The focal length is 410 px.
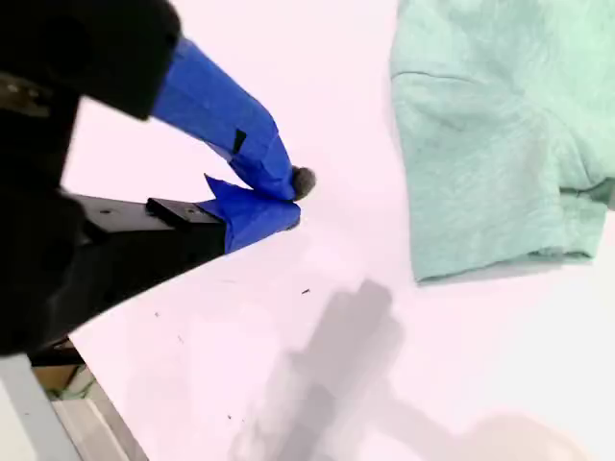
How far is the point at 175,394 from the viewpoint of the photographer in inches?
9.94

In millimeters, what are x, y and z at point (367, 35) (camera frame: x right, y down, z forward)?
(18, -97, 197)

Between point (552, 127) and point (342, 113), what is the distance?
9.2 centimetres

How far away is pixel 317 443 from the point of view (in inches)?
7.49

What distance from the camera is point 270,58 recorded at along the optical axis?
0.235 metres

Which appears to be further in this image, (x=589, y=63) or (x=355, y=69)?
(x=355, y=69)

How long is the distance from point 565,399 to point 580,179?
3.06 inches

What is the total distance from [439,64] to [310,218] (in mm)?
94

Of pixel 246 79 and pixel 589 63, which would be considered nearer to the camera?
pixel 589 63

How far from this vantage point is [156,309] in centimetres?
26.9

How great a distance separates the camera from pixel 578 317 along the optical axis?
136 millimetres

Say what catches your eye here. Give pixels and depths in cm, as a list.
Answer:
- tshirt (490, 144): 15.7 cm

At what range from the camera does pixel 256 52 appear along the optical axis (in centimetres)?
24.4

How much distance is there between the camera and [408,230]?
17.4 centimetres

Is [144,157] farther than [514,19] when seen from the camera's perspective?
Yes

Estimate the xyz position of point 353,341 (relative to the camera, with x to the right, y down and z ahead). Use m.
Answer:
(0.011, 0.059, 0.185)

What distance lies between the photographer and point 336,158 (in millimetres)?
199
